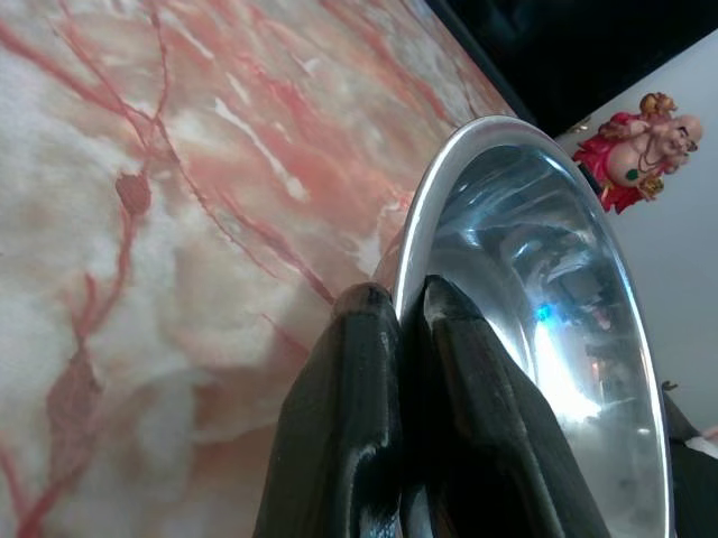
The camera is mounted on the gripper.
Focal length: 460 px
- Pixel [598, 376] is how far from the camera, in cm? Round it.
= 21
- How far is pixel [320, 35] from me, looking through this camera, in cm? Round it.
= 40
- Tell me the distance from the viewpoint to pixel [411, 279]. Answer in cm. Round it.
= 9
